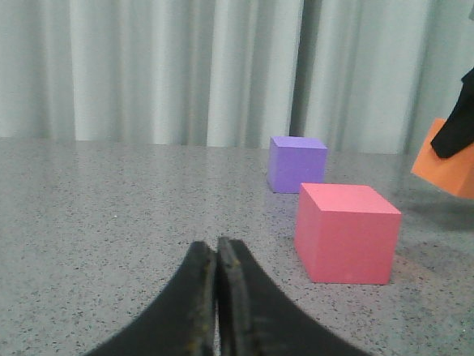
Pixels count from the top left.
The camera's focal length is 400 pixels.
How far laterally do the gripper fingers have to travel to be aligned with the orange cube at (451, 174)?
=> Right: 230 millimeters
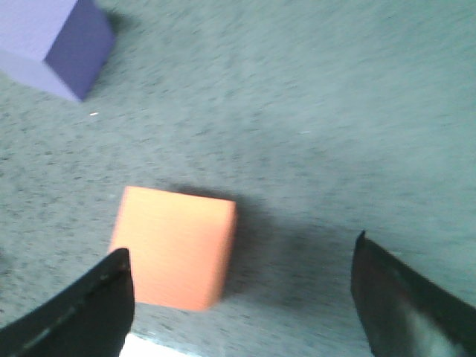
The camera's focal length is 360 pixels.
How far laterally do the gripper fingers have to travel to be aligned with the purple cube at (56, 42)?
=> Left: 114 millimeters
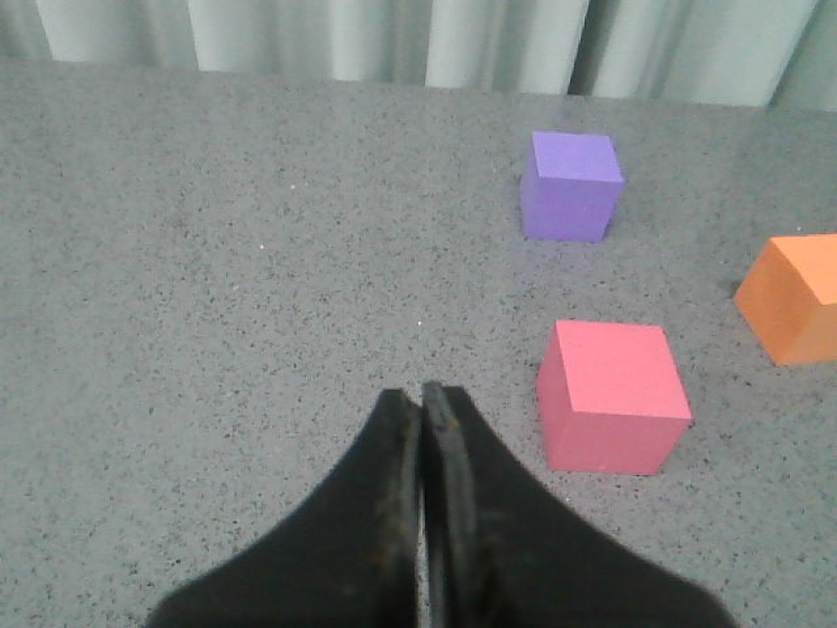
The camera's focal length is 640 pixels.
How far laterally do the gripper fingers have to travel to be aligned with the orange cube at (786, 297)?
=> Right: 235 millimeters
